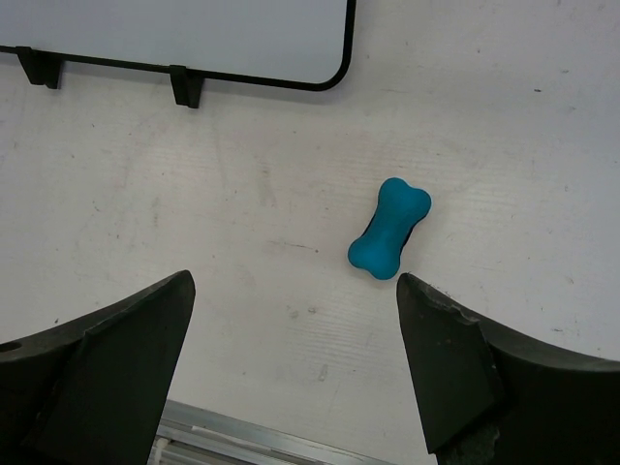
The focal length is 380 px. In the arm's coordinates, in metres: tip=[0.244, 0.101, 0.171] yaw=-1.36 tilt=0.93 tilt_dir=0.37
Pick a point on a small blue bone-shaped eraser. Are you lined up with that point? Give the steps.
Small blue bone-shaped eraser: at (403, 205)
Spot straight below the gripper: (345, 264)
Gap right in the picture ≈ 0.045 m
Gap up in the picture ≈ 0.044 m
Picture right, in the arm's axes = (cos(yaw), sin(yaw)) = (cos(-1.36), sin(-1.36)) = (0.209, -0.978)
Picture up, in the arm's axes = (-sin(yaw), cos(yaw)) = (0.978, 0.209)
Move = gap right * picture right + gap up * picture up = 0.045 * (0.209, -0.978) + 0.044 * (0.978, 0.209) = (0.052, -0.035) m
Target = tip + move = (0.244, 0.101) + (0.052, -0.035) = (0.296, 0.066) m
Distance to move = sqrt(0.052^2 + (-0.035)^2) = 0.063 m
Lined up (within 0.02 m)? 0.063 >= 0.02, so no
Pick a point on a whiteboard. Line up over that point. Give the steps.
Whiteboard: at (278, 43)
Spot straight below the gripper: (345, 264)
Gap right in the picture ≈ -0.053 m
Gap up in the picture ≈ 0.180 m
Picture right, in the arm's axes = (cos(yaw), sin(yaw)) = (cos(-1.36), sin(-1.36)) = (0.209, -0.978)
Picture up, in the arm's axes = (-sin(yaw), cos(yaw)) = (0.978, 0.209)
Move = gap right * picture right + gap up * picture up = -0.053 * (0.209, -0.978) + 0.180 * (0.978, 0.209) = (0.165, 0.089) m
Target = tip + move = (0.244, 0.101) + (0.165, 0.089) = (0.409, 0.190) m
Distance to move = sqrt(0.165^2 + 0.089^2) = 0.187 m
Lined up to begin with (within 0.02 m)? 0.187 >= 0.02, so no
